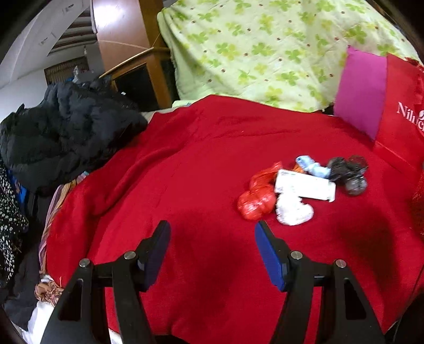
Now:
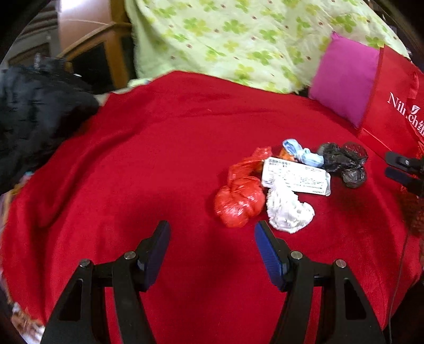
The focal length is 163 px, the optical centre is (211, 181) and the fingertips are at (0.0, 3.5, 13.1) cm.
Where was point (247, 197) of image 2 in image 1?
[261, 197]
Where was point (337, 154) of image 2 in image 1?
[340, 166]
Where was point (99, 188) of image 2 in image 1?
[148, 189]
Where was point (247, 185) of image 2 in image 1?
[262, 189]
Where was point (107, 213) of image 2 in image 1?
[155, 208]
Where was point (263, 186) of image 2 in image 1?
[275, 192]
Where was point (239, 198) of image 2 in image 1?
[255, 198]
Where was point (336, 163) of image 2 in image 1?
[337, 174]
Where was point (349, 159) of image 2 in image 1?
[348, 169]
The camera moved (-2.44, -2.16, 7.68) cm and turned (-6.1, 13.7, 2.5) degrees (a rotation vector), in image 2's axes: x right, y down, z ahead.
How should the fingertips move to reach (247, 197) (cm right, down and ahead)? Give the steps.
Match in image 1: (261, 197)
Lens distortion: small
With the camera's turn undone = (261, 197) rotated by (6.1, -13.7, -2.5) degrees = (221, 178)
Parallax in x = 221 - 247 = -26 px
Pixels from centre = 221 - 211 = 10 px
Depth = (focal length * move right - pixels from centre * move ahead) / parallax = (163 * (-2.44) - 10 * 7.68) / (-26) = (-397.72 - 76.8) / (-26) = -474.52 / (-26) = 18.3 cm
Right of the camera = (x - centre x) * depth / focal length = (247 - 211) * 18.3 / 163 = 4.0 cm
Down from the camera = (y - centre y) * depth / focal length = (197 - 181) * 18.3 / 163 = 1.8 cm
Offset = (right, down, depth) - fingertips = (4.0, 1.8, 18.3) - (0.0, 3.5, 13.1) = (4.0, -1.7, 5.2) cm
Between the fingers? no
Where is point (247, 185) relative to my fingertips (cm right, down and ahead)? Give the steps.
Match in image 1: (262, 189)
Lens distortion: small
With the camera's turn undone = (262, 189) rotated by (6.1, -13.7, -2.5) degrees = (221, 170)
Parallax in x = 221 - 247 = -26 px
Pixels from centre = 221 - 211 = 10 px
Depth = (focal length * move right - pixels from centre * move ahead) / parallax = (163 * (-2.44) - 10 * 7.68) / (-26) = (-397.72 - 76.8) / (-26) = -474.52 / (-26) = 18.3 cm
Right of the camera ~ 4.2 cm
Down from the camera ~ 0.5 cm
Offset = (right, down, depth) - fingertips = (4.2, 0.5, 18.3) - (0.0, 3.5, 13.1) = (4.2, -3.0, 5.2) cm
Between the fingers? no
